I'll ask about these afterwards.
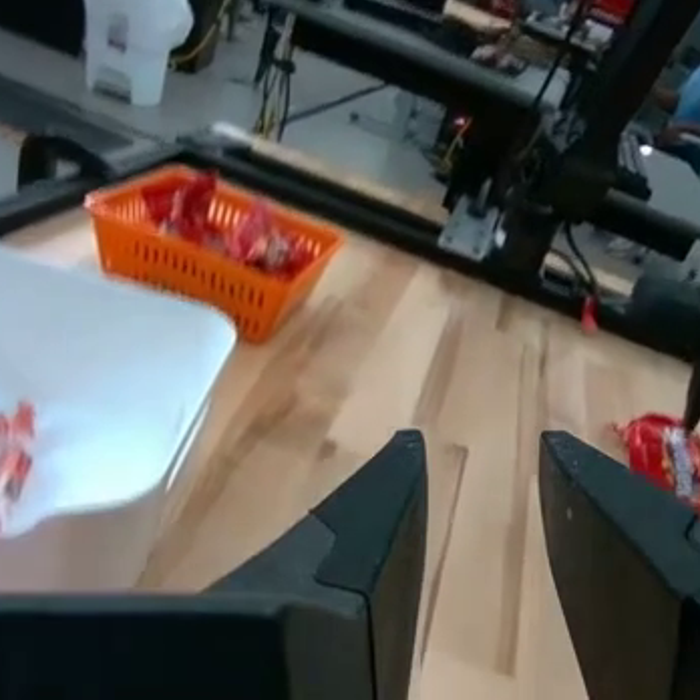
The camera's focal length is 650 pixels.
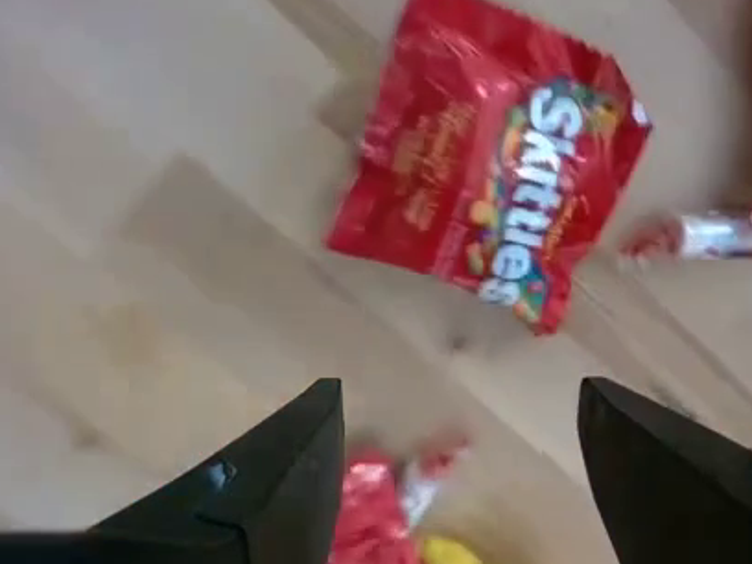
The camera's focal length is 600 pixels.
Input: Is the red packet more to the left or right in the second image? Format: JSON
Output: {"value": "right"}
